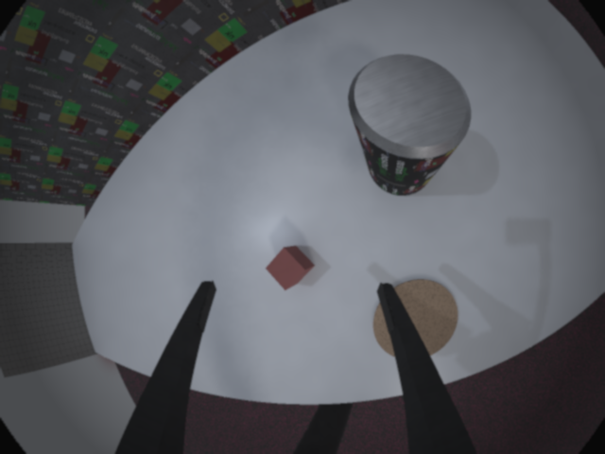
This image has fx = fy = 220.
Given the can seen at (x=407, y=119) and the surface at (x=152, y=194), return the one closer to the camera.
can seen at (x=407, y=119)
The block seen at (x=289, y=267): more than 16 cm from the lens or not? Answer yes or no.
yes
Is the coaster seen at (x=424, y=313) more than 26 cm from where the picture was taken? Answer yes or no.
no
